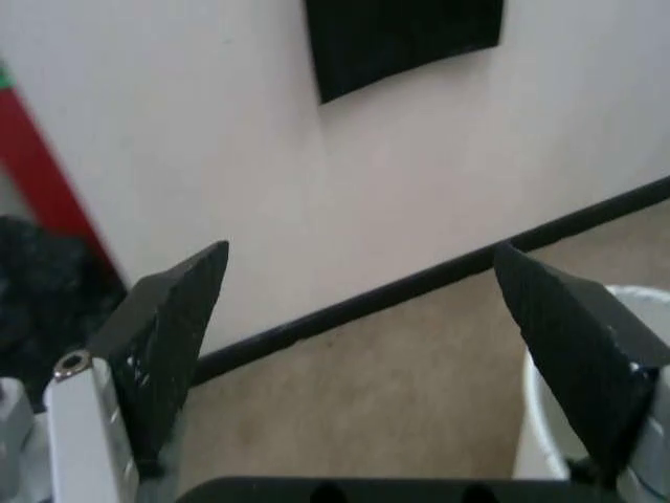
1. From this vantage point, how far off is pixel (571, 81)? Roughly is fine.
64 centimeters
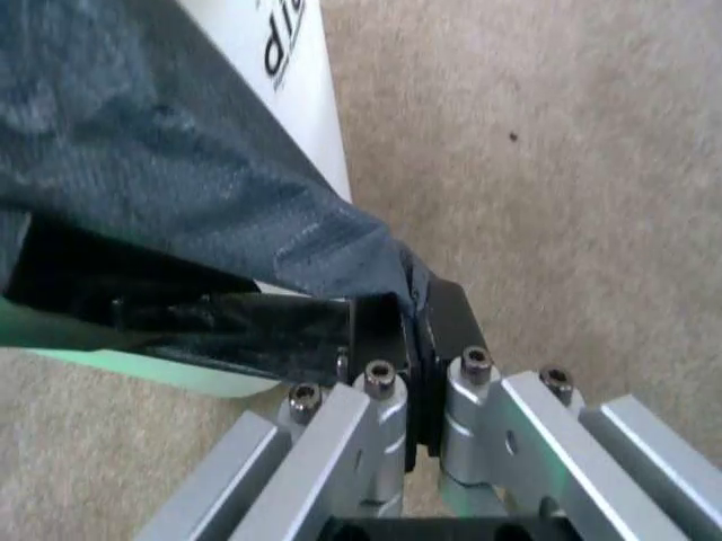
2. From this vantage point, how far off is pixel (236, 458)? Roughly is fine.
7 centimeters
